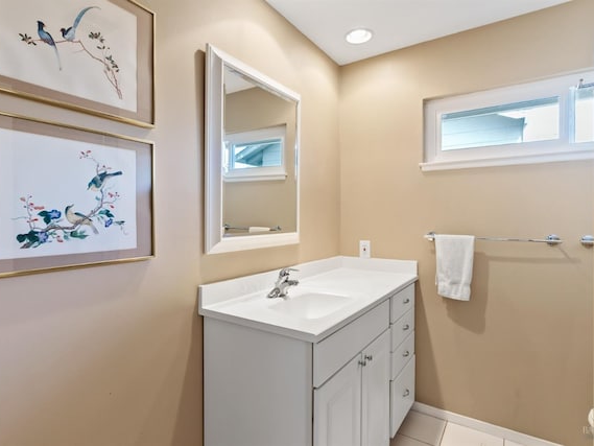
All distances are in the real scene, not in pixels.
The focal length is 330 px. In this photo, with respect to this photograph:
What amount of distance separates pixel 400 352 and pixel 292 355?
38.3 inches

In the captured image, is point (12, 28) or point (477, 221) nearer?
point (12, 28)

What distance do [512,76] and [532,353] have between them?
155cm

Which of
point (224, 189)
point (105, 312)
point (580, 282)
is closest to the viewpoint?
point (105, 312)

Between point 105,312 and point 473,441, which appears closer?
point 105,312

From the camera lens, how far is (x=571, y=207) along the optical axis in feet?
5.69

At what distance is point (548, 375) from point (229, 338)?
1749mm

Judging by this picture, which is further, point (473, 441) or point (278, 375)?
point (473, 441)

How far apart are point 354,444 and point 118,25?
1.78 metres

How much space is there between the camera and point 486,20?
1.90 metres

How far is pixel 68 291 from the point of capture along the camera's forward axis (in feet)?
3.06

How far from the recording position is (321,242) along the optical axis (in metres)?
2.22

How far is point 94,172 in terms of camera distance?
98cm

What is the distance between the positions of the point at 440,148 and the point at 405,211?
0.45m

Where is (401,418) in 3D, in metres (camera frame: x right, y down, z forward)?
(0.58, 1.10, 1.85)

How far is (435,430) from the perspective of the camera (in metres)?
1.96

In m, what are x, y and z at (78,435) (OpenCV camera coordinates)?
(-0.66, 0.64, 0.96)

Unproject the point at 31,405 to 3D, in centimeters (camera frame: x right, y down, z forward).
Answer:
(-72, 50, 86)

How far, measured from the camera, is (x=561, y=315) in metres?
1.77

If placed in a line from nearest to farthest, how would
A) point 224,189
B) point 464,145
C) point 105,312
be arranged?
point 105,312, point 224,189, point 464,145

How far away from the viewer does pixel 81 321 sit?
0.96 meters

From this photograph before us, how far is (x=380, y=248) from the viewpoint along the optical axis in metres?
2.28

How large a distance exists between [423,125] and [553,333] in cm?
138
